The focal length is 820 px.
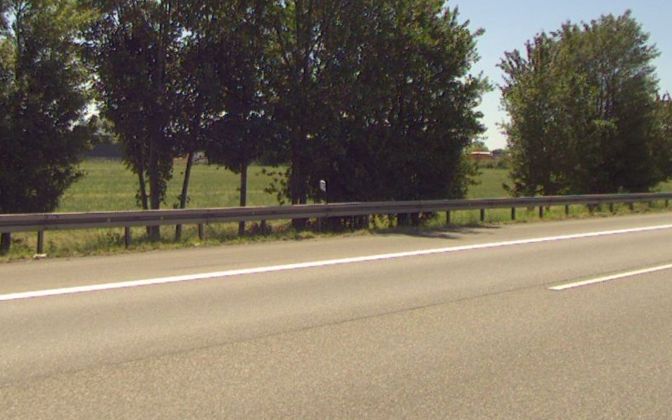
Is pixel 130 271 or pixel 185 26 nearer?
pixel 130 271

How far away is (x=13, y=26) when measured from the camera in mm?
17507

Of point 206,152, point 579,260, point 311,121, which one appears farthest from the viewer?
point 311,121

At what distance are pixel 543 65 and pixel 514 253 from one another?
26.1 m

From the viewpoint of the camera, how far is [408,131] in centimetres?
3119

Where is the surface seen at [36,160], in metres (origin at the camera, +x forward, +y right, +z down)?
(16.83, -6.41, -1.02)

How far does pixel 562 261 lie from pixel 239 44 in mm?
12620

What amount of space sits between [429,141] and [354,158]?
4664 millimetres

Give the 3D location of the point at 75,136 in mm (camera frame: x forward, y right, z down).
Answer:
(18445, -6037, -1648)

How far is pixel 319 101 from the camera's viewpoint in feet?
90.9

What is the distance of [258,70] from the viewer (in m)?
25.3

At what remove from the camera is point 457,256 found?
15.1 metres

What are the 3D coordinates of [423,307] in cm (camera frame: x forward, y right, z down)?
(934, 89, 101)

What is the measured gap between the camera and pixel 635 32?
45876 mm

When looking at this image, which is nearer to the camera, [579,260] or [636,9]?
[579,260]

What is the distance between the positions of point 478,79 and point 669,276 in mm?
20525

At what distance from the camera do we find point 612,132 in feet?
151

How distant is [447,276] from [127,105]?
12.2 meters

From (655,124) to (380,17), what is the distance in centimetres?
2444

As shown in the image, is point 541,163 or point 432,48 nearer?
point 432,48

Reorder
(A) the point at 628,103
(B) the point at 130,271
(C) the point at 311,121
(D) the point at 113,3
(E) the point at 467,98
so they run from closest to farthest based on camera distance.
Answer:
(B) the point at 130,271 → (D) the point at 113,3 → (C) the point at 311,121 → (E) the point at 467,98 → (A) the point at 628,103

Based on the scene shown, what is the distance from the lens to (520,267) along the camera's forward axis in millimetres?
13601

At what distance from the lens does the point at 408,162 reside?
3105cm
